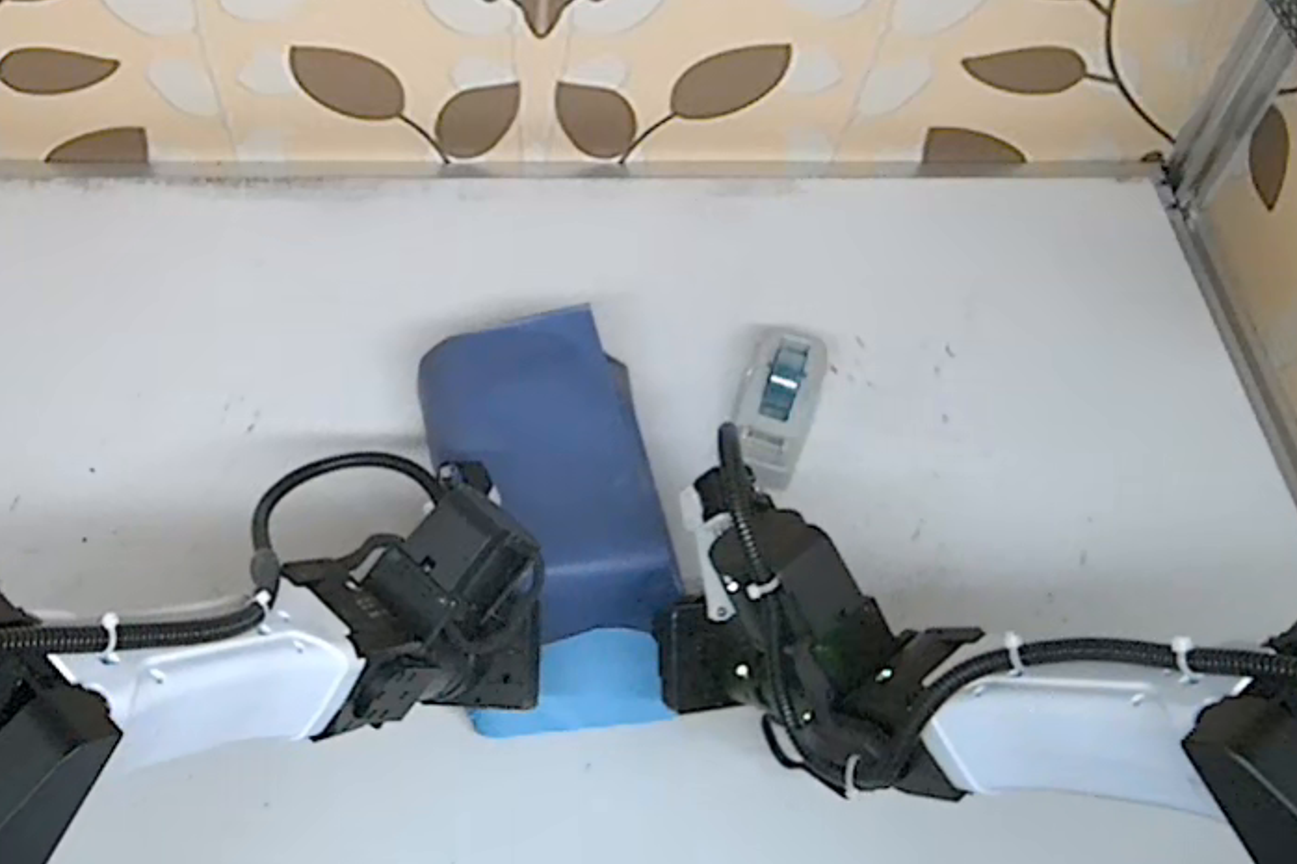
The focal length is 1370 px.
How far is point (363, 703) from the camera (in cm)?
65.9
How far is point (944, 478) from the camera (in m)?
1.03
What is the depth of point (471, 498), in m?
0.72
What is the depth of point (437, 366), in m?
1.01
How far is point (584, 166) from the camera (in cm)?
125.9
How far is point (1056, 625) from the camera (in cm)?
95.1
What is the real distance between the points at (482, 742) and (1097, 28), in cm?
77.5
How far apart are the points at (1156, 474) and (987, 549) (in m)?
0.15
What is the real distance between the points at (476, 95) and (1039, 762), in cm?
75.1
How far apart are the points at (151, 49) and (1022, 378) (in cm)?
76.7
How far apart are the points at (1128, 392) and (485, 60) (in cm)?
58.4
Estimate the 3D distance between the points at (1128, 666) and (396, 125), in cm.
80.1
